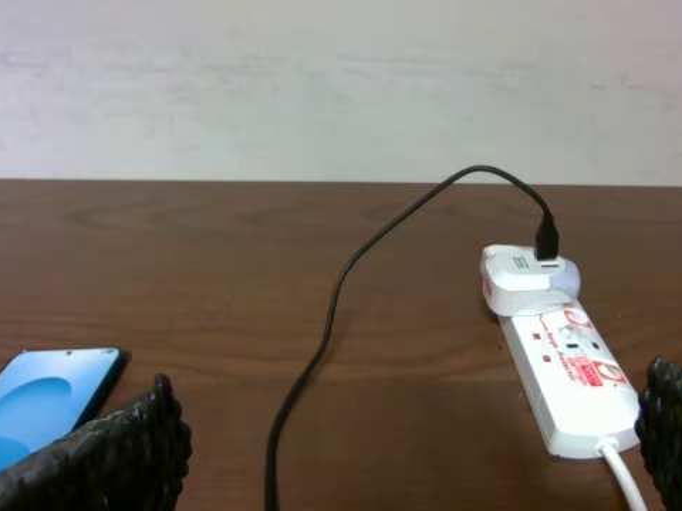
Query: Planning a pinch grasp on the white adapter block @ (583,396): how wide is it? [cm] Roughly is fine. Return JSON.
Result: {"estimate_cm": 6}
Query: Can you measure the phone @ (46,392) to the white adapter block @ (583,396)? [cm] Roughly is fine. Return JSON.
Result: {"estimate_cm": 34}
